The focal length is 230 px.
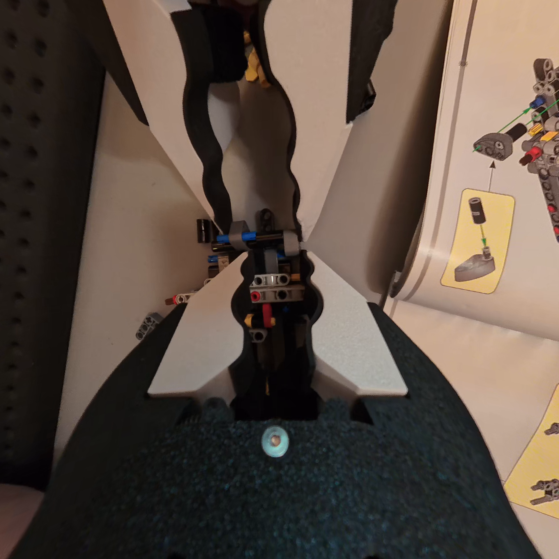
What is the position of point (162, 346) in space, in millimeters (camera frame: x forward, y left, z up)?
(76, 38, -22)

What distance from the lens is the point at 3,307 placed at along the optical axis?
187 millimetres

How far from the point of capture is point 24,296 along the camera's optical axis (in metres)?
0.182

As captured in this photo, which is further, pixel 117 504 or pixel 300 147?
pixel 300 147

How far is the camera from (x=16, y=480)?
0.722 ft

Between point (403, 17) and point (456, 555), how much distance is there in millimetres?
206

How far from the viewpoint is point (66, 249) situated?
181mm

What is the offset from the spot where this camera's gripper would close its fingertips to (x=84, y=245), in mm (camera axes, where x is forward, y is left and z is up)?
(37, 157, 12)

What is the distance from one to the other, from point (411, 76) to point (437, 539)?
7.22 inches

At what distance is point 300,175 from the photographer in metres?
0.099

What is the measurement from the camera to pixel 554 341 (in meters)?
0.127

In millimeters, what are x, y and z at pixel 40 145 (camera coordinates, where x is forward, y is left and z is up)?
(160, 162, 91)

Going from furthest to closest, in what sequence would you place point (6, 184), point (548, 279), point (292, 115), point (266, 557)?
point (6, 184)
point (548, 279)
point (292, 115)
point (266, 557)

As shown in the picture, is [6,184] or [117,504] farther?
[6,184]

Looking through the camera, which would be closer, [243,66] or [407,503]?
[407,503]

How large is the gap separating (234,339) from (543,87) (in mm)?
180

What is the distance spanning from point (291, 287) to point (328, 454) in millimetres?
93

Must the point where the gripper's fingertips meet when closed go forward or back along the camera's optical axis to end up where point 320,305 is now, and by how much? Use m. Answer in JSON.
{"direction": "back", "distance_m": 0.059}

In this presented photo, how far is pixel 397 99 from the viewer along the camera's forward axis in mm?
131

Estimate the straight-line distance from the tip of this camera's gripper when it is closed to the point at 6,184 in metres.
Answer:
0.204

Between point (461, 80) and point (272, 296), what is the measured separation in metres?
0.143

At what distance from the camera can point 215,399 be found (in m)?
0.060

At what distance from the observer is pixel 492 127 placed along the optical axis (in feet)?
0.365

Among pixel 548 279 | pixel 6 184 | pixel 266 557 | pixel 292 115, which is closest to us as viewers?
pixel 266 557

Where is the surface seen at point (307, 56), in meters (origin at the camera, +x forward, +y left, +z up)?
(0.071, -0.008, 0.068)

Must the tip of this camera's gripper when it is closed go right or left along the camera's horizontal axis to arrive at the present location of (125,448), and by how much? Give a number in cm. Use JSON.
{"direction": "left", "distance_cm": 3.3}

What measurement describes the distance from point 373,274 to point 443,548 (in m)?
0.123
